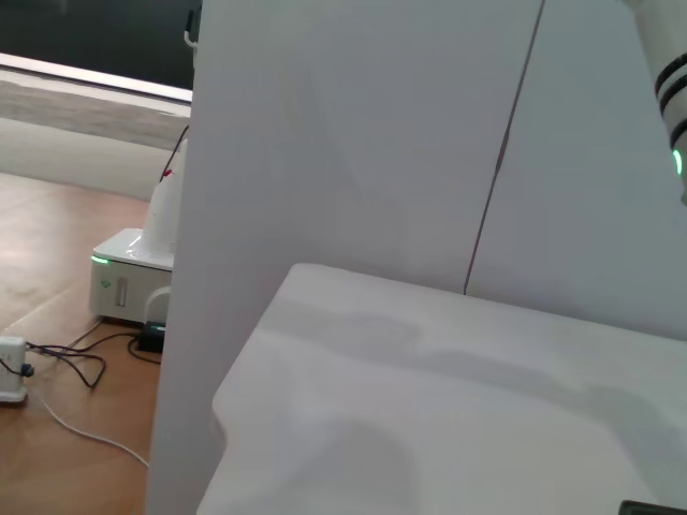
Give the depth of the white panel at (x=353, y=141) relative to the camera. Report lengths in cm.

81.0 centimetres

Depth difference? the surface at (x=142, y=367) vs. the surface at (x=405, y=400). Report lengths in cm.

159.3 centimetres

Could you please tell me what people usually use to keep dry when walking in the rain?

An umbrella or raincoat

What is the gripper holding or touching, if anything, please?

Nothing that can be seen

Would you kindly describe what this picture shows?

A bare white tabletop stands against pale wall panels, with a white machine and some cables on a brownish floor to the left.

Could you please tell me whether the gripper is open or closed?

I can't tell, because the gripper's fingers aren't clearly visible in this photo.

